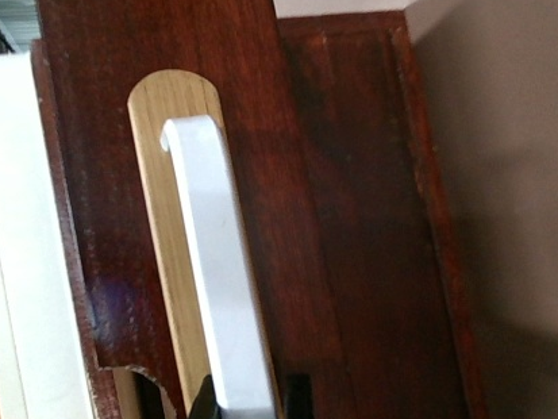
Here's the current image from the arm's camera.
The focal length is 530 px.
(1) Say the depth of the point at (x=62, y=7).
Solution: Approximately 17.4 centimeters.
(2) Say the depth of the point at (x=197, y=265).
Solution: Approximately 14.0 centimeters.
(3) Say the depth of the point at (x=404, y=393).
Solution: Approximately 28.8 centimeters.
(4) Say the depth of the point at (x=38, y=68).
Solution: Approximately 25.6 centimeters.
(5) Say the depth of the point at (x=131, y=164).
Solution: Approximately 17.2 centimeters.
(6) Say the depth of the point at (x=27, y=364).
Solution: Approximately 24.9 centimeters.
